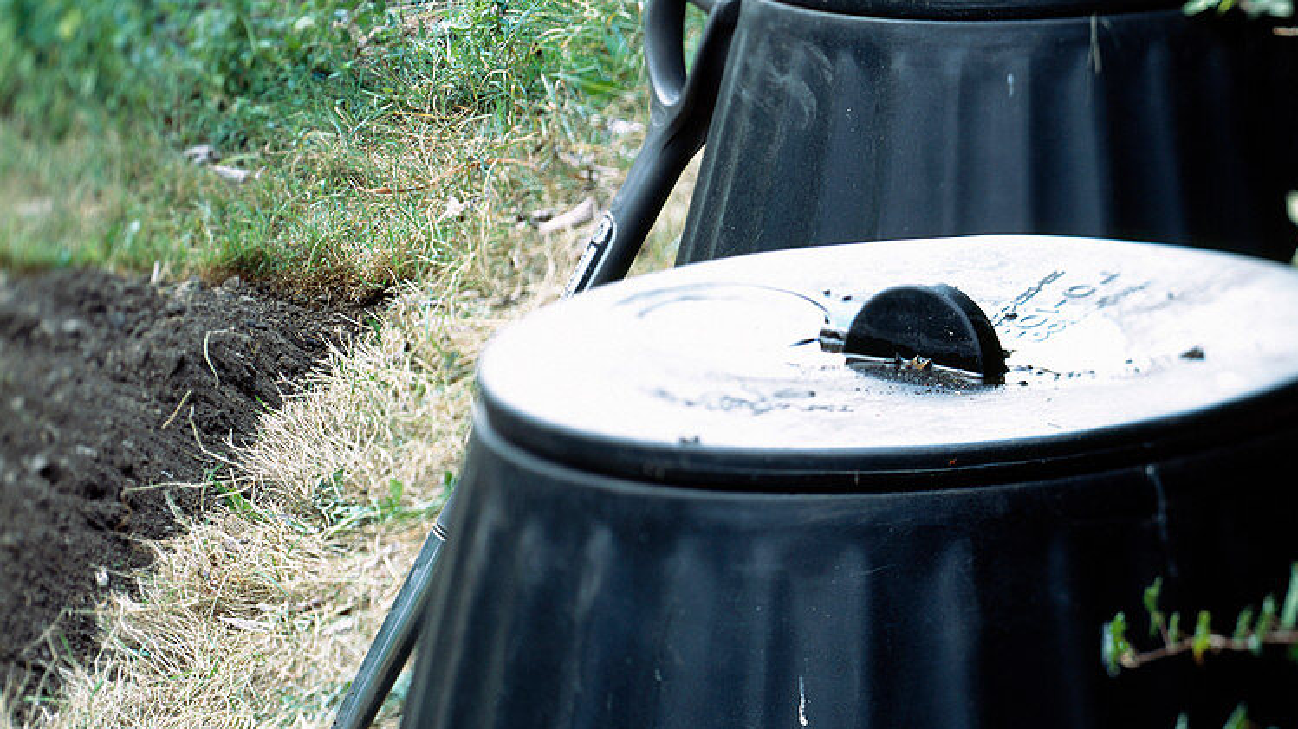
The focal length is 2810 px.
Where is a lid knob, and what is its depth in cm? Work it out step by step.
Pixel: (928, 329)
Opposite edges: (855, 316), (1002, 345)
Span in pixels = √((1002 − 855)² + (345 − 316)²) = 150 px
True span ≈ 7.9 cm
Distance = focal length × true span / span in pixels = 2810 × 7.9 / 150 = 148.0 cm
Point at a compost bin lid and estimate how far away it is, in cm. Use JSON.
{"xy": [896, 414], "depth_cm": 142.1}
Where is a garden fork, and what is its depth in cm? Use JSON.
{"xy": [401, 625], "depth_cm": 204.4}
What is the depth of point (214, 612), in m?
2.192
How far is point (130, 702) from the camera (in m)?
2.225
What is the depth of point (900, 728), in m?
1.368
